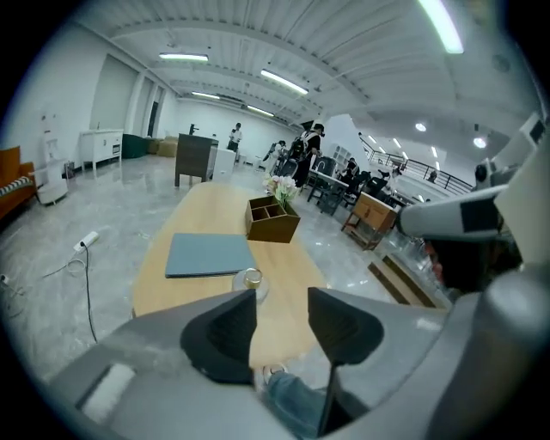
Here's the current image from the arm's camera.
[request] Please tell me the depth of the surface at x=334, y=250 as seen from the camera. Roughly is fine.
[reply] ~151 cm.
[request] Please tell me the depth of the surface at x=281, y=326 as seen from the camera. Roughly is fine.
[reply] ~22 cm.
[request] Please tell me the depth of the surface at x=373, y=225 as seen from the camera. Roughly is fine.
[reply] ~160 cm.
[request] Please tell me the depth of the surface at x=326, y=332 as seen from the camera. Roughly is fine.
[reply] ~8 cm.
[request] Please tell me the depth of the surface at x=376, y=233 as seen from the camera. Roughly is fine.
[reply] ~166 cm.
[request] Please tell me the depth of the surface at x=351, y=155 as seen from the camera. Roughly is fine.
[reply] ~399 cm.
